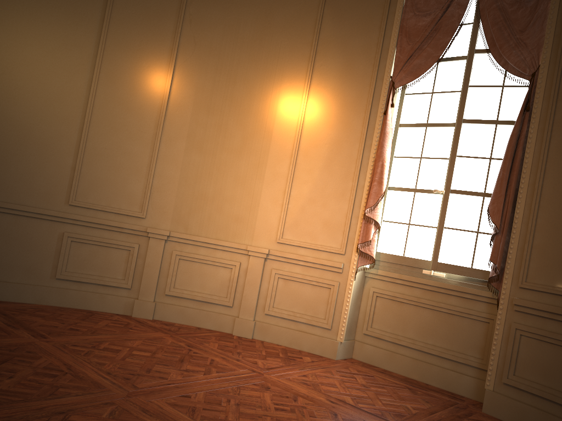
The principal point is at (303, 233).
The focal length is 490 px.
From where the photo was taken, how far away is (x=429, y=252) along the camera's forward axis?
14.3 feet

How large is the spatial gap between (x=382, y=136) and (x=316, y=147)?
68 centimetres

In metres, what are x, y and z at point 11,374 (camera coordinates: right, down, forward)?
(-1.61, 0.78, 2.69)

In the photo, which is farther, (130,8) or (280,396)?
(130,8)

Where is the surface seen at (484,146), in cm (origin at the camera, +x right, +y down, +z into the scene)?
(153, -73, 412)

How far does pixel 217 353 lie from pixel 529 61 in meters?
3.40

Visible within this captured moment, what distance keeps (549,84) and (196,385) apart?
333 cm

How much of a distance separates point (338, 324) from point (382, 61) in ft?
8.24

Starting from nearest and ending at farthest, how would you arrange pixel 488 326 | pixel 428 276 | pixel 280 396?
pixel 280 396, pixel 488 326, pixel 428 276

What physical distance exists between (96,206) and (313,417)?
3068mm

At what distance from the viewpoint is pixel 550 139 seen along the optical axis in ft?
11.8

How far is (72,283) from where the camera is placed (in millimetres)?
4671

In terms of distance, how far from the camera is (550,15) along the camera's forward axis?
3.73m

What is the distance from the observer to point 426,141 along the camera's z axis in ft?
14.9

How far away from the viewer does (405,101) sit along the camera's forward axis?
472cm

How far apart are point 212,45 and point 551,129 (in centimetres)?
325

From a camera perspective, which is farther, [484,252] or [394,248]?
[394,248]

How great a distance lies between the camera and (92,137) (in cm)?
468

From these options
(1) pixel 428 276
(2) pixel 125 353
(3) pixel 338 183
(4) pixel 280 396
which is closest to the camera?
(4) pixel 280 396

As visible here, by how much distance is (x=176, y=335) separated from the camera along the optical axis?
14.1 feet

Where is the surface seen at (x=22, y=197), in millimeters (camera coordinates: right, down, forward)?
(-2577, -325, 4468)

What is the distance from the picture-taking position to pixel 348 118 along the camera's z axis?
15.3 ft

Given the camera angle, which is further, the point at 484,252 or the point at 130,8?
the point at 130,8
